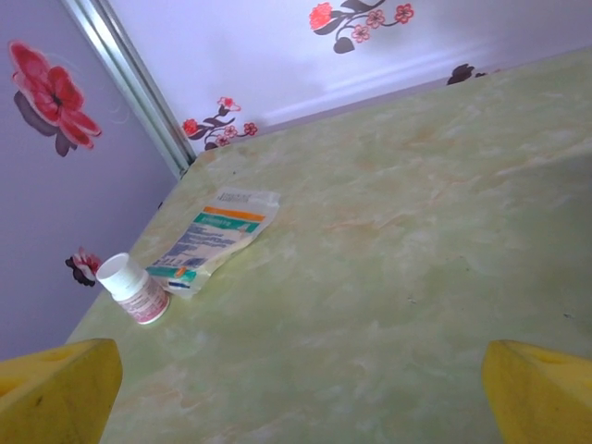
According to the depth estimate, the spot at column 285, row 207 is 33 centimeters from the camera.
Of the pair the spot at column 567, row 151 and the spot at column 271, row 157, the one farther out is the spot at column 271, row 157.
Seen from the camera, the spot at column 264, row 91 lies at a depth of 49 centimeters.
